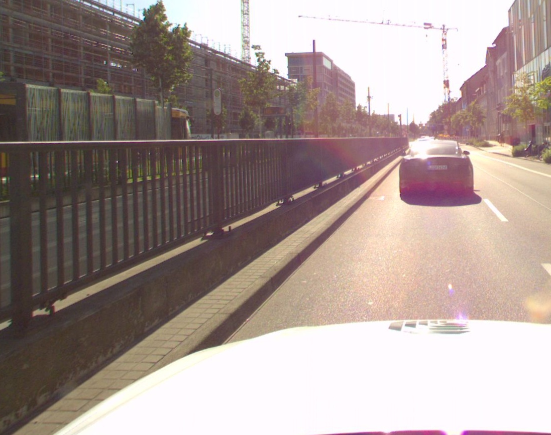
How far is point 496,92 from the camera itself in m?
68.4

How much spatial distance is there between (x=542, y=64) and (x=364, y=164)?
3291 cm

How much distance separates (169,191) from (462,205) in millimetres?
7427

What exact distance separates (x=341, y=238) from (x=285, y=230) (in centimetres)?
93

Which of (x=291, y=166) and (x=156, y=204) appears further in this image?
(x=291, y=166)

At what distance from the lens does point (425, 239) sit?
7153mm

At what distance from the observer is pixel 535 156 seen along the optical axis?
29636 millimetres

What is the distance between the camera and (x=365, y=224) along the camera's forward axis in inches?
343

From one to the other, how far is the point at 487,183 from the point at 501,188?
4.95ft

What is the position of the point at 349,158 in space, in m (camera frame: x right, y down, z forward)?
(2.05, -1.57, 13.63)

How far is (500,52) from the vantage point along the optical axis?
61.4 metres

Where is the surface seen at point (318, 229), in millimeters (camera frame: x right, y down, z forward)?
(677, 183, 7649)

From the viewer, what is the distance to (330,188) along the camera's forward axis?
10132 mm

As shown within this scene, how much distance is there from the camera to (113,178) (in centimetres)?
390

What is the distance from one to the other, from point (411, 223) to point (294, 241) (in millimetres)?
2727

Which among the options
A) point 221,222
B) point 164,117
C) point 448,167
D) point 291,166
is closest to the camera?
point 221,222

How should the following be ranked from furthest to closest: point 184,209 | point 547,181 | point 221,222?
point 547,181 → point 221,222 → point 184,209

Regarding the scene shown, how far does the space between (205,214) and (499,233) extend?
4.40m

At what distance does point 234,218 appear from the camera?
5.90 m

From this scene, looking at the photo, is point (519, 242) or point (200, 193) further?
point (519, 242)

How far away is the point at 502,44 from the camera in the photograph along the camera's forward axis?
199 ft

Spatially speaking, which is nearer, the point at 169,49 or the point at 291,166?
the point at 291,166

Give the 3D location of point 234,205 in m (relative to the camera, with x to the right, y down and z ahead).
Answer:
(-0.41, -0.14, 6.00)
